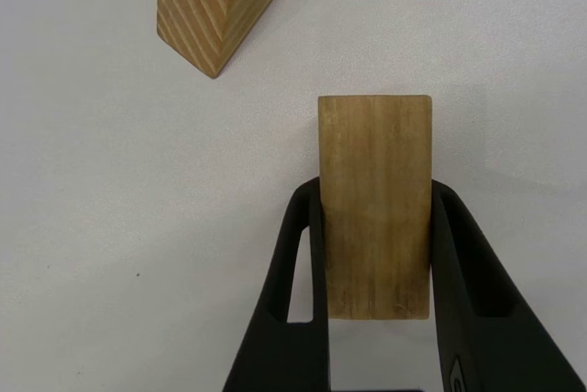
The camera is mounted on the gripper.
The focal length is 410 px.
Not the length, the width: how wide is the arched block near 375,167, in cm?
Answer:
Maybe 2.8 centimeters.
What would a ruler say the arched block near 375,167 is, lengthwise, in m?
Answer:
I'd guess 0.059 meters.
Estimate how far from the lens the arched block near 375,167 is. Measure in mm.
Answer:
Approximately 105 millimeters.
